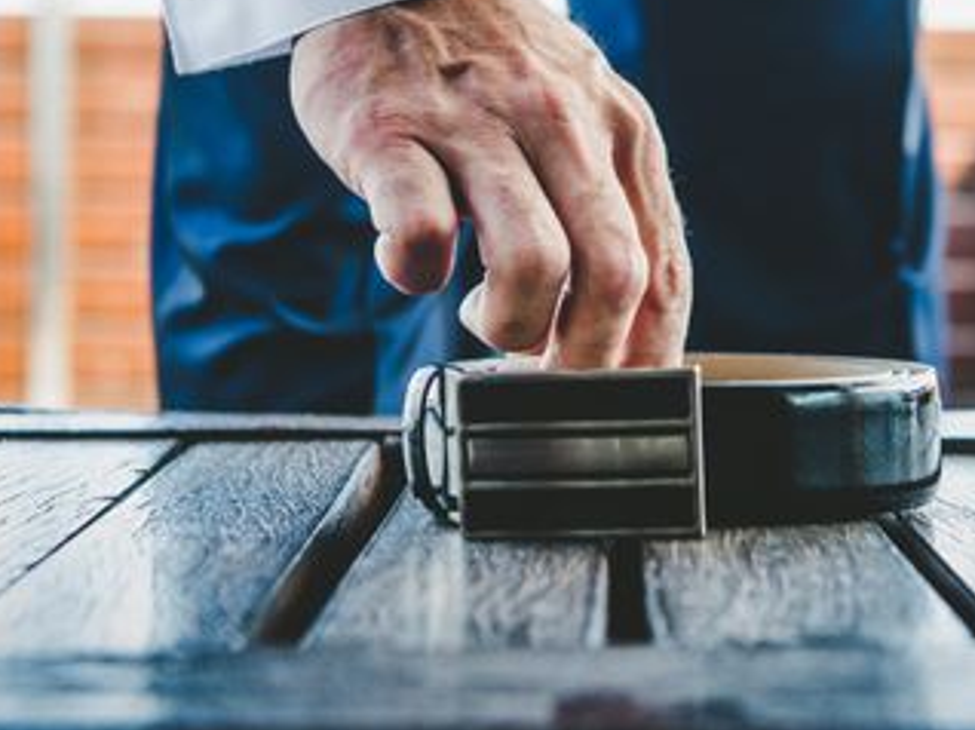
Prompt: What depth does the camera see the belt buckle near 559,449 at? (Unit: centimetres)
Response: 83 centimetres

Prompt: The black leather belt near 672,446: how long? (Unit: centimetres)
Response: 13 centimetres

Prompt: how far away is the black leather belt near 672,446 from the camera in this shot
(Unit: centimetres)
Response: 83 centimetres

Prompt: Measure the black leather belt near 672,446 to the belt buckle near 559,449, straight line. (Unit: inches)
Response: 1 inch

